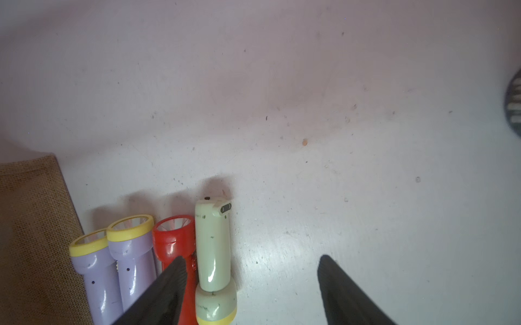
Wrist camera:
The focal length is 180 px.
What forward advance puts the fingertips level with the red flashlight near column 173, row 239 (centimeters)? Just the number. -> 7.0
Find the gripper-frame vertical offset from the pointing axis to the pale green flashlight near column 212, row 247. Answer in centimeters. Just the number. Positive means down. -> 6.9
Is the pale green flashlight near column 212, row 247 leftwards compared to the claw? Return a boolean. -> True
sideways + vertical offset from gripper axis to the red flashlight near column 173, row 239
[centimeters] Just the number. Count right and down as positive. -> [-8.2, 6.0]
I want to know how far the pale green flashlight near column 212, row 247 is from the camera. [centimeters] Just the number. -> 18.8
